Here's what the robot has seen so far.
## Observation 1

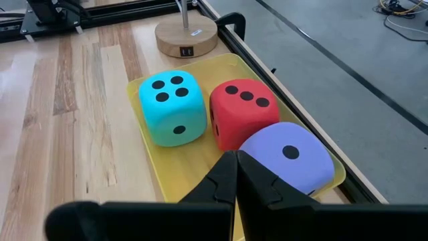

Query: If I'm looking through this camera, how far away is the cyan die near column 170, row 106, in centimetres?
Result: ~26.8 centimeters
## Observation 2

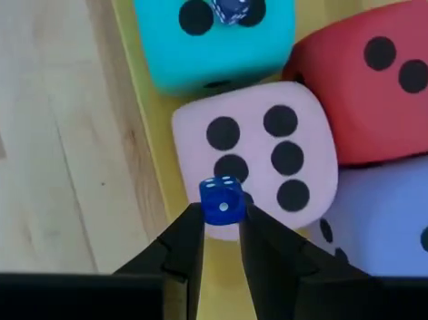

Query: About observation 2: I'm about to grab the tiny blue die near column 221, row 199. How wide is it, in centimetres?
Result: ~1.4 centimeters
